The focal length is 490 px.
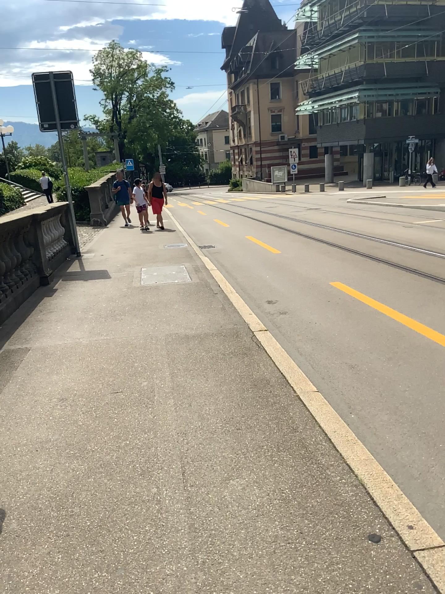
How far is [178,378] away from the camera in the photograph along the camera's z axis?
367cm

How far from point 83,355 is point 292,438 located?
7.14ft

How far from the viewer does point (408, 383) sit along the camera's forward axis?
362 cm

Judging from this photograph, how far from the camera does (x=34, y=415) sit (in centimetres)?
317

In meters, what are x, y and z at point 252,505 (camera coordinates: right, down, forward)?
(0.14, 0.97, 2.22)

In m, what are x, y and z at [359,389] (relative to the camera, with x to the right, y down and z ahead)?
(0.97, 0.70, 3.49)

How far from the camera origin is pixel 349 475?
2408 millimetres

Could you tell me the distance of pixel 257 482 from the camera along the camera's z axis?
7.82 feet

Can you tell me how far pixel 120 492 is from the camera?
2.36 metres

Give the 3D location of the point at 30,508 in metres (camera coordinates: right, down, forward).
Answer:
(-0.88, 1.00, 2.26)

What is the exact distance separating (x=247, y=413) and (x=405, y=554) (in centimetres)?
133

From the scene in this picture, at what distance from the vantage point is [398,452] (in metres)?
2.73

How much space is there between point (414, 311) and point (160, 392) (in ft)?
9.14

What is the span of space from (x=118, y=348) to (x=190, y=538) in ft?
8.27

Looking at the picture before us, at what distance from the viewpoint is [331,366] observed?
3.87 meters

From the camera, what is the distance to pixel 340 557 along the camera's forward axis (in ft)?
6.23

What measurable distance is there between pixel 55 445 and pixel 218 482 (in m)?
1.00

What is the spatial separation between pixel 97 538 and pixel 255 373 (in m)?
1.86
